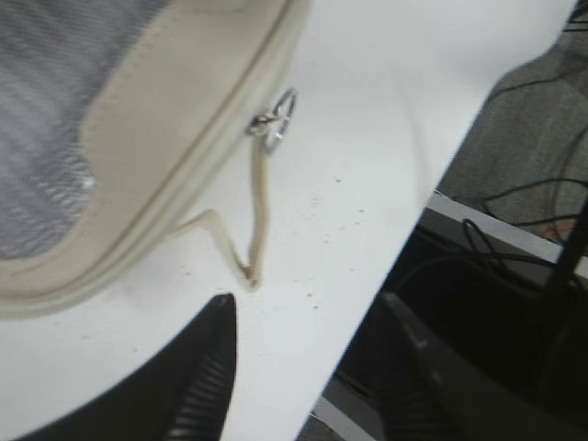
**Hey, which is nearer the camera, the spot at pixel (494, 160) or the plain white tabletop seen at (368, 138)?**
The plain white tabletop seen at (368, 138).

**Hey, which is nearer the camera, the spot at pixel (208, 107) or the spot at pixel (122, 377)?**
The spot at pixel (208, 107).

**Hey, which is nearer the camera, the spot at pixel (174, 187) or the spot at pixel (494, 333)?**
The spot at pixel (174, 187).

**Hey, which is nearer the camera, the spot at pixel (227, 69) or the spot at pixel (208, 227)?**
The spot at pixel (227, 69).

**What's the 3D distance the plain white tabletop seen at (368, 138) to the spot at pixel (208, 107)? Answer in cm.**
~16.8 centimetres.

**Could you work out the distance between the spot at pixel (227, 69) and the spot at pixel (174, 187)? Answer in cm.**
~3.9 centimetres.

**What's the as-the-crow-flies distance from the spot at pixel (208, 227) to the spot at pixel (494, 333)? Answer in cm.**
~38.5 centimetres.

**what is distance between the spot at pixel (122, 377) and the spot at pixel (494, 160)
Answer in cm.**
~133.4 centimetres.

